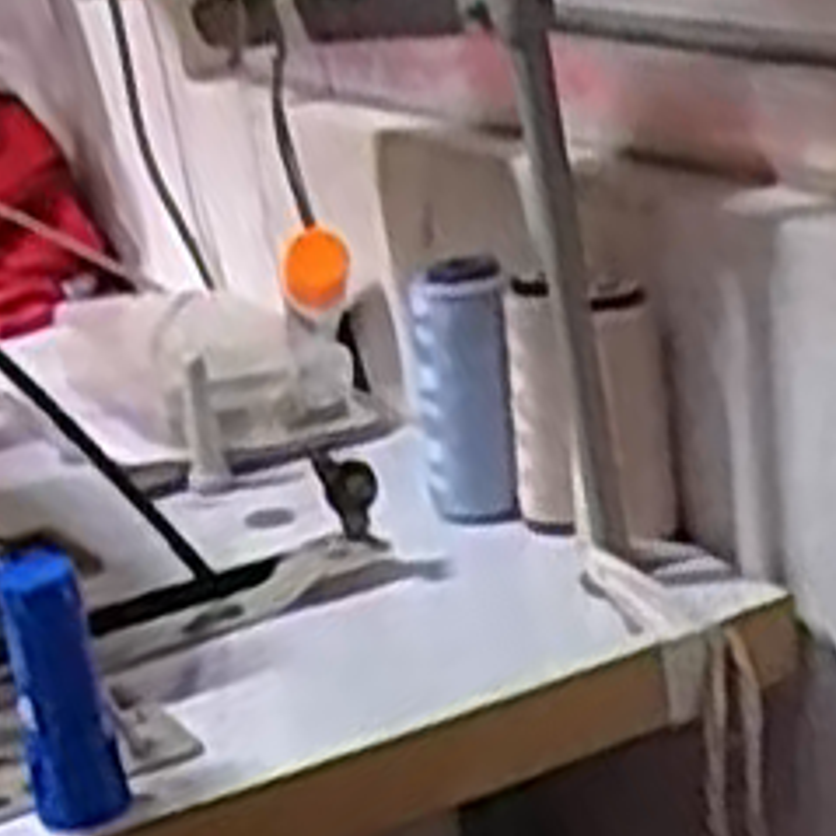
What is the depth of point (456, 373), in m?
0.970
